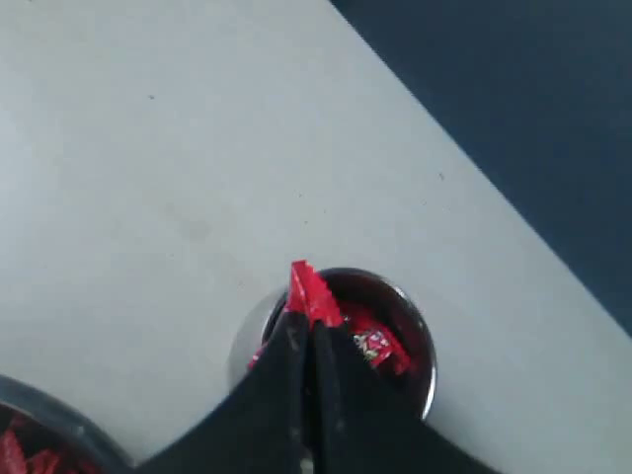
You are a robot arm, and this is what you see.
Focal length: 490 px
Q1. From the camera, how far is point (340,394)? In inches, please. Format: JSON
A1. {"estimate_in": 3.1}

Q2. quick check: point (401,435) or point (51,145) closer to cam? Format: JSON
A2. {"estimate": "point (401,435)"}

Q3. Give me the depth of point (42,266). In inches, please. Format: JSON
A3. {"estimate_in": 8.7}

